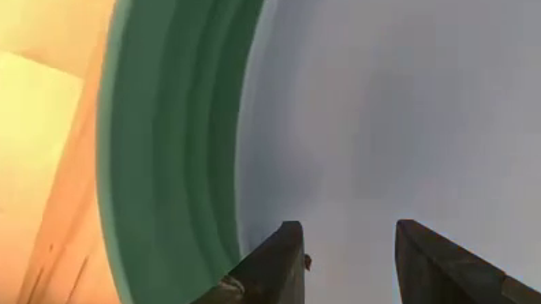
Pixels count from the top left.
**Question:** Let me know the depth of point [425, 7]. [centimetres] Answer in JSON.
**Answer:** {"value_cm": 13.3}

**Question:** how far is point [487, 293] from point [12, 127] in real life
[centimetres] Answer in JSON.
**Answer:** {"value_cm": 14.4}

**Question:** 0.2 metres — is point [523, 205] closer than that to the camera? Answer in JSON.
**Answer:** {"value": true}

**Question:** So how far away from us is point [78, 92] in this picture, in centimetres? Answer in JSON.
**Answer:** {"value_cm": 14.7}

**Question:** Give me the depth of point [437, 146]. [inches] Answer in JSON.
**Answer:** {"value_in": 5.7}

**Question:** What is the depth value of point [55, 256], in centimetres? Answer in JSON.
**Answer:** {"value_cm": 15.8}

